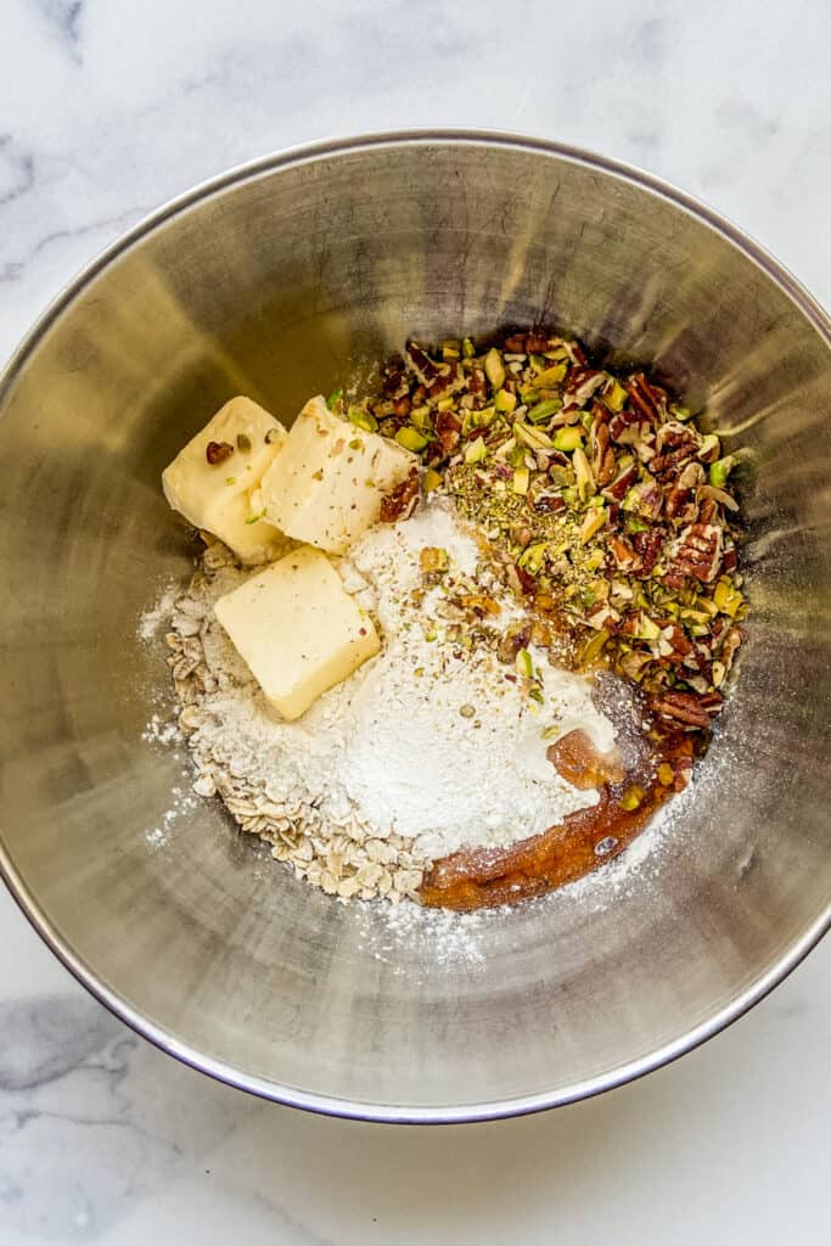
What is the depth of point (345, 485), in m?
0.31
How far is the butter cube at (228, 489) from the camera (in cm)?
31.1
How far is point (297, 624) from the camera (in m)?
0.31
